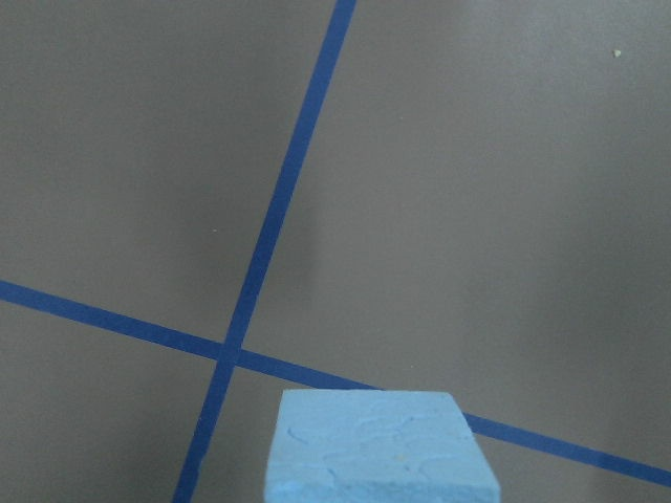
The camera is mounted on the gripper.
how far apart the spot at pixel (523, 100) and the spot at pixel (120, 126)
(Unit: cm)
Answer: 21.9 cm.
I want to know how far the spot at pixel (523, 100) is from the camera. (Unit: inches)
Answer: 10.7 in.
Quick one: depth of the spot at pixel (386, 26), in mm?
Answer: 261 mm.
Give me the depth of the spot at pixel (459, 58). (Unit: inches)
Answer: 10.5 in.
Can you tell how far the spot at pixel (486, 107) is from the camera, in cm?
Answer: 27.1 cm.
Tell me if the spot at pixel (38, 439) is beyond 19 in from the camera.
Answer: No.
